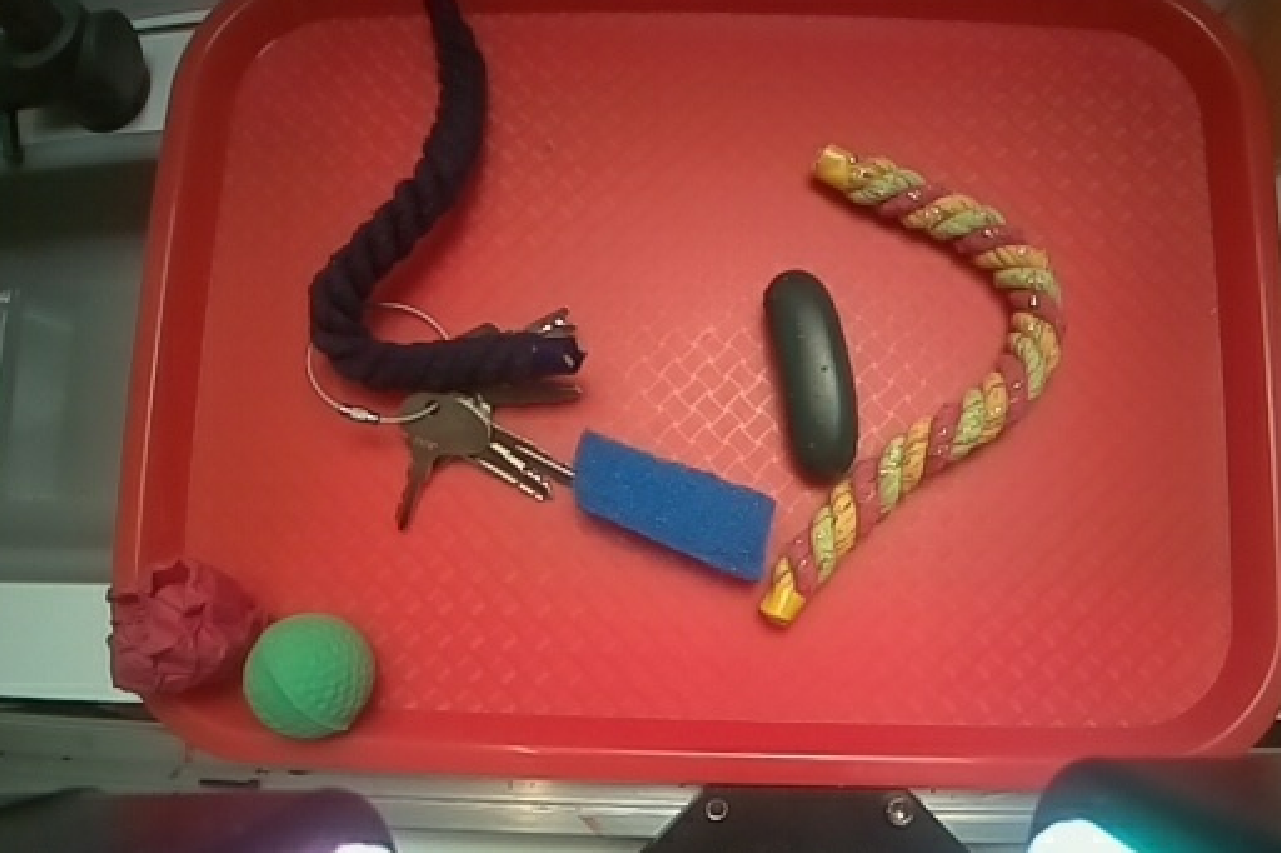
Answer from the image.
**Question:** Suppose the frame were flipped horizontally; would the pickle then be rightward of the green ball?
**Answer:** no

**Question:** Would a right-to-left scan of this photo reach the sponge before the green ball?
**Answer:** yes

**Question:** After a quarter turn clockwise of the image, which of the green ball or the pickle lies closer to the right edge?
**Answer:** the pickle

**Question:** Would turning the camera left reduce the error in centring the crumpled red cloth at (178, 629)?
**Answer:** yes

